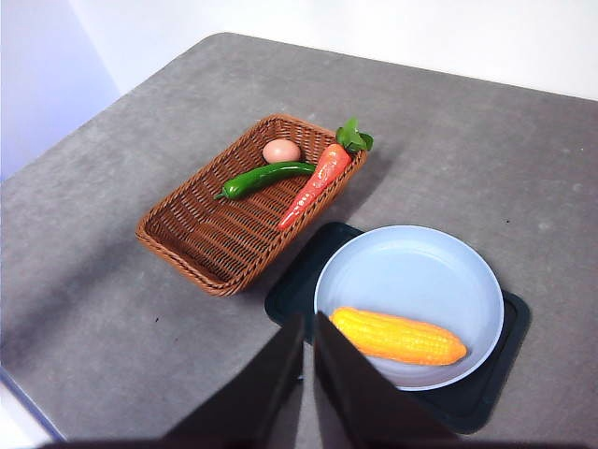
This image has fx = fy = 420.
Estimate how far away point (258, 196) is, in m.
0.62
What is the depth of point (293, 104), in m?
0.79
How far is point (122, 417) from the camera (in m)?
0.45
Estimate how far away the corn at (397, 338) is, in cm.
40.1
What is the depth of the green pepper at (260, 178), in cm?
62.1
